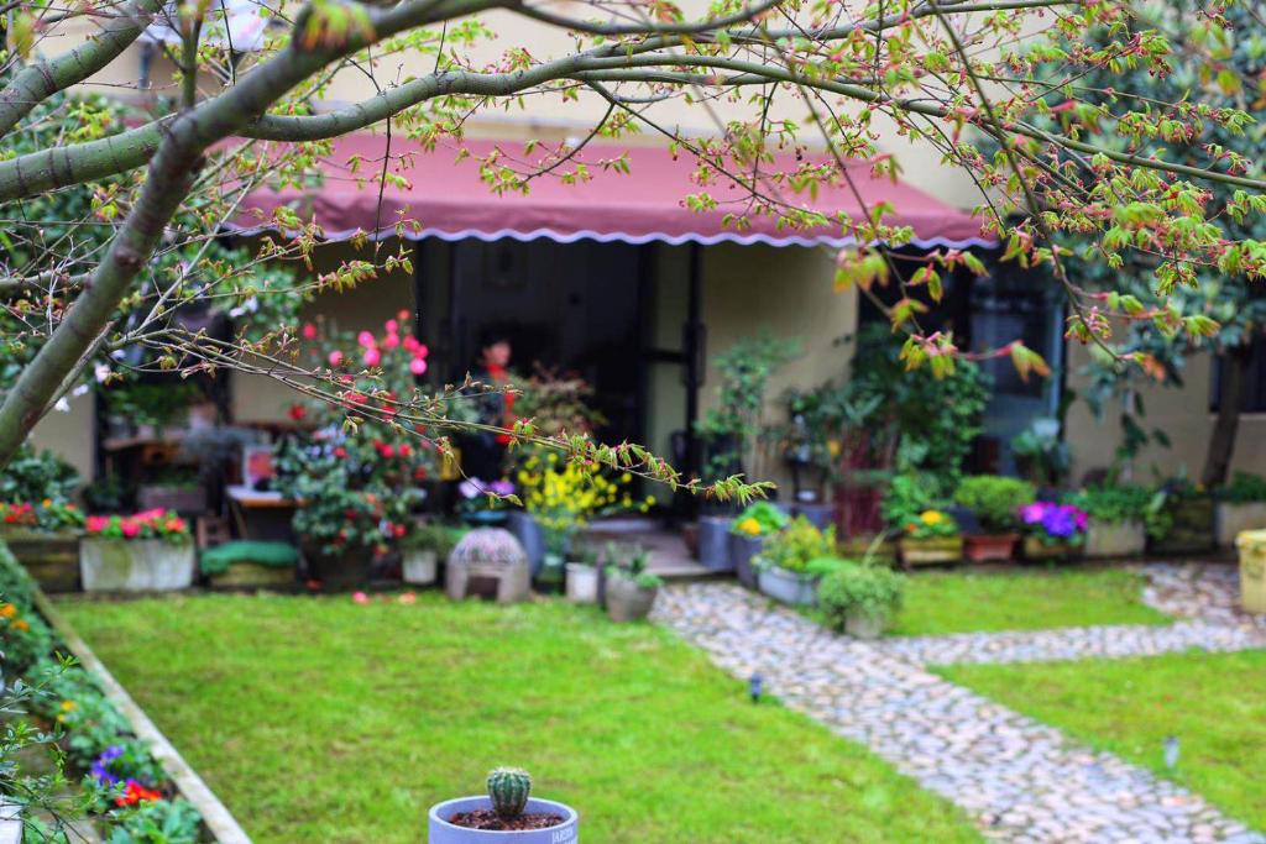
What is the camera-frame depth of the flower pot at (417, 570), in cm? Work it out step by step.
Opposite edges: (401, 567), (438, 567)
Real size parallel to the image plane: about 28.5 cm
Size in pixels = 438 - 401 = 37 px
Focal length: about 1380 px
Distance from the camera = focal length * real size / size in pixels = 1380 * 28.5 / 37 = 1063.0 cm
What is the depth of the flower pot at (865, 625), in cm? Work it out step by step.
Opposite edges: (844, 620), (885, 628)
Real size parallel to the image plane: about 29.2 cm
Size in pixels = sqrt((885 - 844)^2 + (628 - 620)^2) = 42 px
Distance from the camera = focal length * real size / size in pixels = 1380 * 29.2 / 42 = 959.4 cm
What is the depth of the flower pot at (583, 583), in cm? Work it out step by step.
Opposite edges: (581, 562), (581, 603)
Real size parallel to the image plane: about 30.5 cm
Size in pixels = 603 - 562 = 41 px
Distance from the camera = focal length * real size / size in pixels = 1380 * 30.5 / 41 = 1026.6 cm
